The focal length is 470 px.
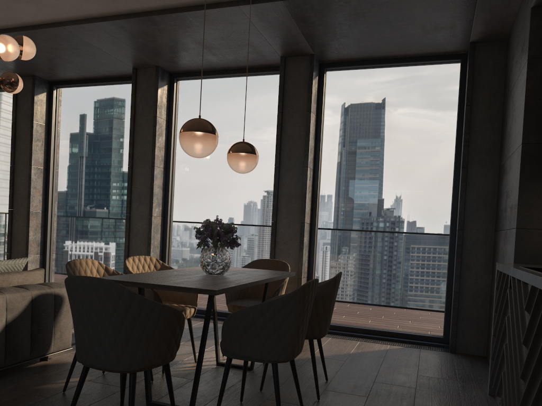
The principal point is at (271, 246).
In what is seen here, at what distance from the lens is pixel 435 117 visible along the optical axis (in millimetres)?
4873

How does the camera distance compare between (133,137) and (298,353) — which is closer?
(298,353)

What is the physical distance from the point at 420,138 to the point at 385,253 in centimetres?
127

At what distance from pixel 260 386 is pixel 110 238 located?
3.83m

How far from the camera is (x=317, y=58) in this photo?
510cm

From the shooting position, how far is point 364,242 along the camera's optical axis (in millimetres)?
5120

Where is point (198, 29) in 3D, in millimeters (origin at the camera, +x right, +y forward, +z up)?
(-704, 4519, 2095)

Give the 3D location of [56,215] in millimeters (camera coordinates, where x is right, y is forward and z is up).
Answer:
(-2982, 6510, 416)

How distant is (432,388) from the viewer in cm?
343

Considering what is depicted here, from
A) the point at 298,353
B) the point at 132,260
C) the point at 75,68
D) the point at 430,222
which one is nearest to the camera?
the point at 298,353

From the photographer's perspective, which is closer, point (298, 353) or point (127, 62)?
point (298, 353)

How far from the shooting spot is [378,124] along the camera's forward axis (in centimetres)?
506

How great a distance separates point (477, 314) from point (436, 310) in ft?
1.50

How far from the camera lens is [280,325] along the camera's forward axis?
2444 millimetres

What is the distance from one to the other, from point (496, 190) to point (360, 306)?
181 centimetres

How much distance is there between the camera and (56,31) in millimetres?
4767

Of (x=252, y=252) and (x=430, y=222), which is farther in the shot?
(x=252, y=252)

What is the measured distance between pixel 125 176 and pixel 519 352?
16.8 ft

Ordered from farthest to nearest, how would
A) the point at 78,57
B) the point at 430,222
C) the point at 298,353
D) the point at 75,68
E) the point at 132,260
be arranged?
the point at 75,68
the point at 78,57
the point at 430,222
the point at 132,260
the point at 298,353

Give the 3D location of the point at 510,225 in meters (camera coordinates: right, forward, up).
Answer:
(1.83, 3.57, 0.16)

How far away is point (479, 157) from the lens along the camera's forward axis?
449 cm

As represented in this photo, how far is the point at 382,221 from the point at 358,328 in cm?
120

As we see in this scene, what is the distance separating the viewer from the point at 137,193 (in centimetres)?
576
